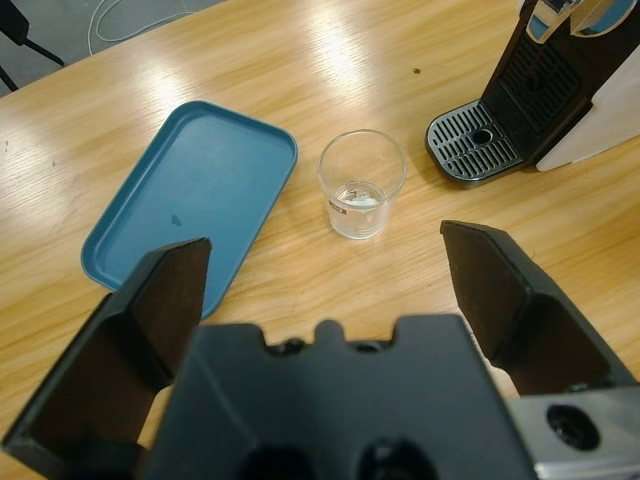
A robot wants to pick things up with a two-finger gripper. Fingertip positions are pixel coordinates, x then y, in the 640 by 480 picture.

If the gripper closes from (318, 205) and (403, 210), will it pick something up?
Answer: Yes

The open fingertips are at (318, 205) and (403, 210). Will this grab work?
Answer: Yes

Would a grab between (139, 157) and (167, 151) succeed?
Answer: No

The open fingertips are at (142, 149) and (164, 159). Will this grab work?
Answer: Yes

